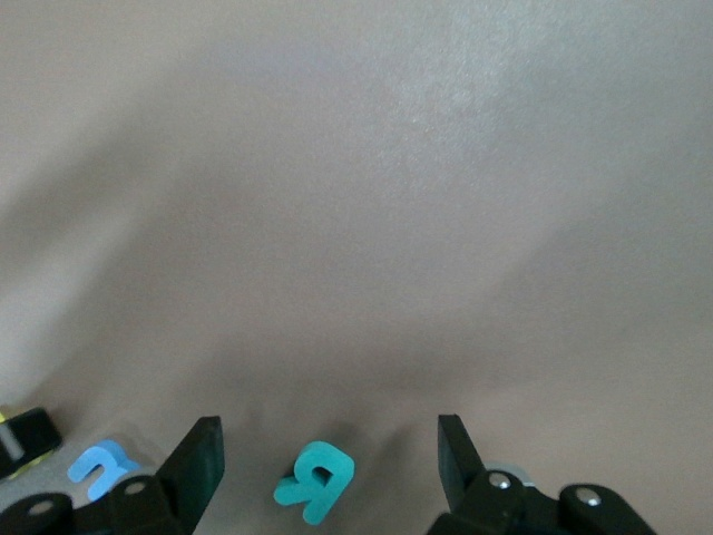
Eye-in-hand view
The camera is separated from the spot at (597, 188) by 19 cm.
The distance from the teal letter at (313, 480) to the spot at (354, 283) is 9 cm.
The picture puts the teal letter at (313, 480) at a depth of 20 cm.
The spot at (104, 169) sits 20 cm from the camera.
